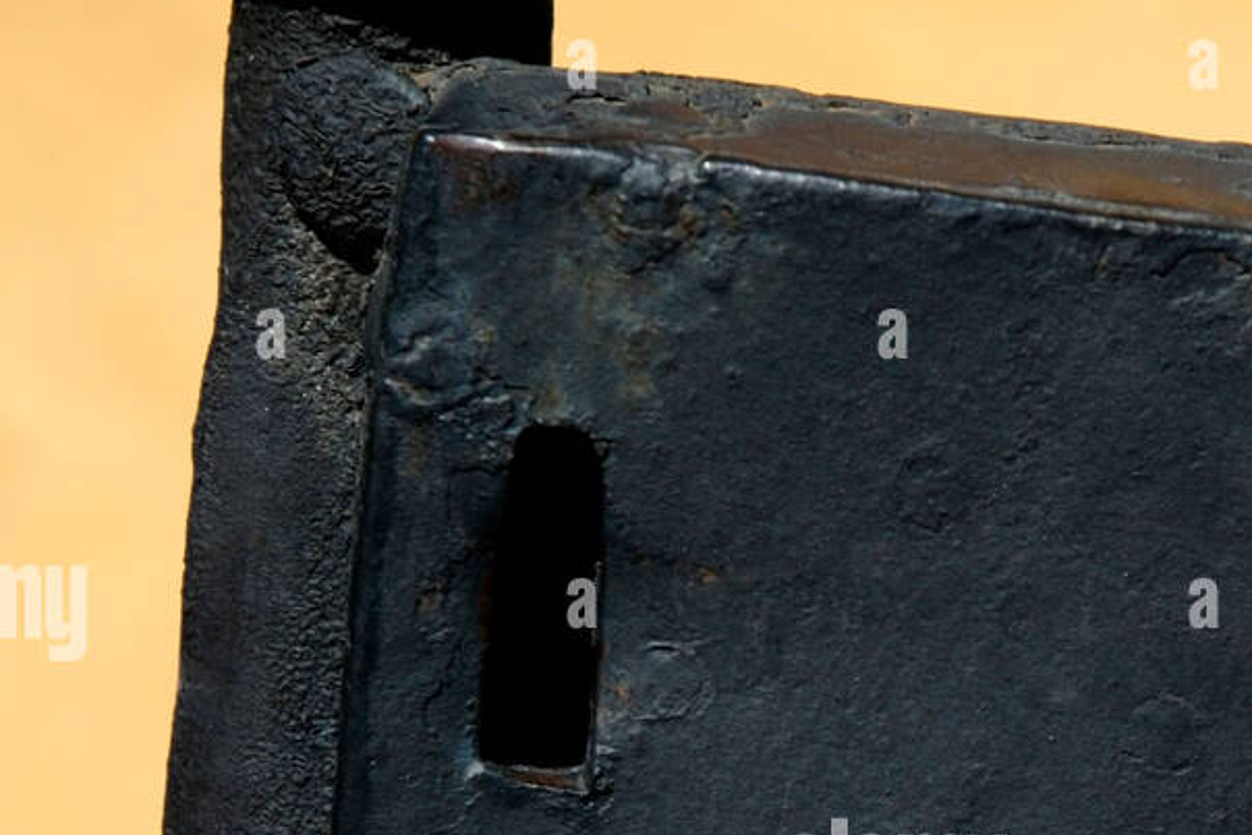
Taking its longest dimension, the rectangular slot in lock at (546, 610) measures about 38 mm.
The true width of the rectangular slot in lock at (546, 610) is 12 mm.
Measured from the camera, the rectangular slot in lock at (546, 610) is 569 mm away.
